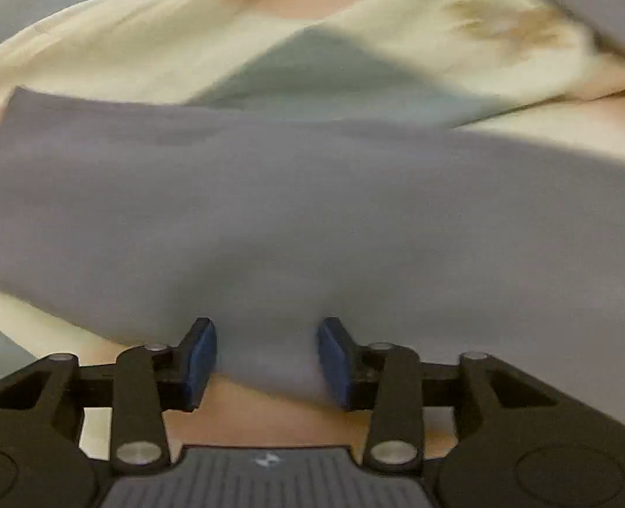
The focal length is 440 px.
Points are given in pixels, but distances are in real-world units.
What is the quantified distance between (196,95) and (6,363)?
16.6cm

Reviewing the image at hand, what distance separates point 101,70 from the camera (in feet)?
0.73

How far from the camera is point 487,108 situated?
0.22m

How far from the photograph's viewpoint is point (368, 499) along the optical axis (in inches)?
2.20

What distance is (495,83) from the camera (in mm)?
228

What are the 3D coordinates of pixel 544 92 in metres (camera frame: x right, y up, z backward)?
(0.146, 0.096, -0.229)

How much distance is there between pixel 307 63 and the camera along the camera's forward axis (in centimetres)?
22.3

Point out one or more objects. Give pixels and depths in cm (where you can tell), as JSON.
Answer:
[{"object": "bed", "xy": [218, 26], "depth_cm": 23.3}, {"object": "grey trousers", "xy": [334, 224]}]

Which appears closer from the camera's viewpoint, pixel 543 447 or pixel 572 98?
pixel 543 447

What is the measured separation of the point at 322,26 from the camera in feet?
0.75

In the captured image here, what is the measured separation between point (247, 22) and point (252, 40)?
0.70 inches

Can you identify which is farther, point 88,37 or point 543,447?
point 88,37

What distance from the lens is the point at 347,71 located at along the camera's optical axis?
22.4cm

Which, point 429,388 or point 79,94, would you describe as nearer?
point 429,388

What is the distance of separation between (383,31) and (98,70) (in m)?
0.17

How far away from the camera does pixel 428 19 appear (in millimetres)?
235

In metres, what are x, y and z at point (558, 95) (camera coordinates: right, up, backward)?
(0.161, 0.097, -0.235)
